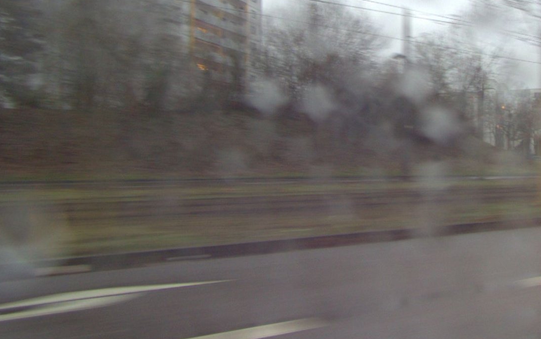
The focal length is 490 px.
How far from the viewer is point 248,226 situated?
764 centimetres

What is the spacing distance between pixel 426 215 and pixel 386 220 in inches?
38.9

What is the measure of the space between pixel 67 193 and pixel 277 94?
3022cm

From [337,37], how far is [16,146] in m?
18.3

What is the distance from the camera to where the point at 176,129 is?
112ft

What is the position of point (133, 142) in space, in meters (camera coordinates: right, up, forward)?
(-8.03, 1.57, 30.48)

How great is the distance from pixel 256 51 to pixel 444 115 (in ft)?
85.6

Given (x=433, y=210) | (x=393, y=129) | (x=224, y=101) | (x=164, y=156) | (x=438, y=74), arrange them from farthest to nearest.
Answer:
(x=393, y=129), (x=224, y=101), (x=438, y=74), (x=164, y=156), (x=433, y=210)

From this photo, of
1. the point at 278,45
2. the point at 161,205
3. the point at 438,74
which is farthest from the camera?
the point at 438,74

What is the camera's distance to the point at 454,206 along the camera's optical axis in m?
10.1

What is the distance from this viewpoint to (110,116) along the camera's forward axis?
110ft

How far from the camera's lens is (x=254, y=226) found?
25.0 feet

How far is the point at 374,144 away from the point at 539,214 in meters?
31.1

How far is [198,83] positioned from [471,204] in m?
30.5

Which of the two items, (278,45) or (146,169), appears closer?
(146,169)

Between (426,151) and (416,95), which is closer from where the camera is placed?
(426,151)

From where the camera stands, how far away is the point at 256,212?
982 cm

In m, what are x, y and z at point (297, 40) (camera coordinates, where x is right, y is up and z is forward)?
(1.21, 5.47, 21.42)

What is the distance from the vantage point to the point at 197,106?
37731mm

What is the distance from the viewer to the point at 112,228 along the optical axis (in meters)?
7.85

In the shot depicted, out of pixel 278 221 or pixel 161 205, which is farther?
pixel 161 205

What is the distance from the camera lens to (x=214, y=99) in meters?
41.6

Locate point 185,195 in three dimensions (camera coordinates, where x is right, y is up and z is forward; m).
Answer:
(-2.06, -0.61, 12.59)
